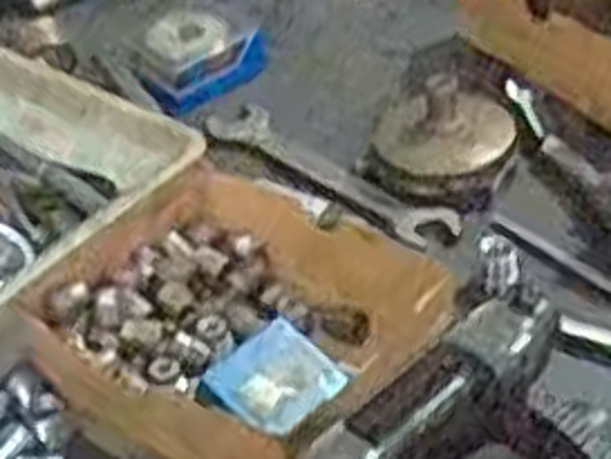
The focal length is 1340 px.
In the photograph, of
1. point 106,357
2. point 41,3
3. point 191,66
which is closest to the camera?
point 106,357

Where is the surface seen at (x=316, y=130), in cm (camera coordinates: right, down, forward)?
(0.6, -5.8, 78.7)

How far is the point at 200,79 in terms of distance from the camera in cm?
81.7

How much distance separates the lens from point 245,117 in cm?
80.1

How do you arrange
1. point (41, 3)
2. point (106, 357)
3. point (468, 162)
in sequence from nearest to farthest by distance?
point (106, 357)
point (468, 162)
point (41, 3)

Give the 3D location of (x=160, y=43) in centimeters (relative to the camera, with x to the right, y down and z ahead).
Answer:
(-9.1, -11.6, 83.4)

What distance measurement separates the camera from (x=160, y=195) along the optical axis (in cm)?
66.6

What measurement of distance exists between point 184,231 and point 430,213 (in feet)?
0.447

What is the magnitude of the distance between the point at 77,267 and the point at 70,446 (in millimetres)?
86

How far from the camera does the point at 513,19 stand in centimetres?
80.3

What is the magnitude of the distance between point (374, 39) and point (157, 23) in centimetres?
14.1

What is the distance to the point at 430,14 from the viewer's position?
0.893m

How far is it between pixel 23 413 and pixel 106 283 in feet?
0.235

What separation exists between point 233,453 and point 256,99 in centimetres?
30.9

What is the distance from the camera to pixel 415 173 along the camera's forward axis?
0.718 m

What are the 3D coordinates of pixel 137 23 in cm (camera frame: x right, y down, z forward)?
(-10.8, -13.2, 85.9)

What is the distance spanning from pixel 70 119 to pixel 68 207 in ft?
0.173

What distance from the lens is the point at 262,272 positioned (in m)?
0.655

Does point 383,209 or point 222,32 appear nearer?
point 383,209

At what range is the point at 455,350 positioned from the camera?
0.385 meters

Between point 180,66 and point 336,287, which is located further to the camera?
point 180,66

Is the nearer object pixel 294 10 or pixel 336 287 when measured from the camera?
pixel 336 287

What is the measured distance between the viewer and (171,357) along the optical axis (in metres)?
0.616
